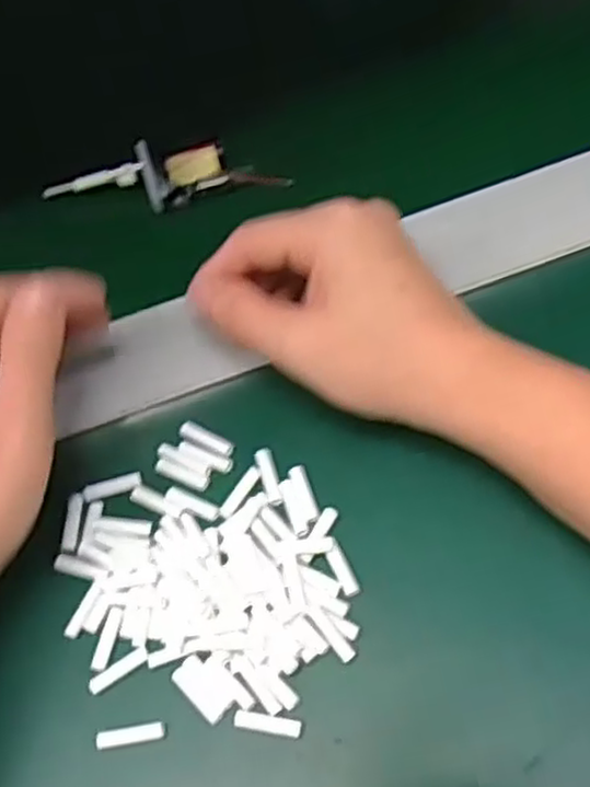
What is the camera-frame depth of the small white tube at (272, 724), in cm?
26.9
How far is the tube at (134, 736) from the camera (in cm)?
27.2
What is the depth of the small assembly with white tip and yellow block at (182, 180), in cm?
39.4
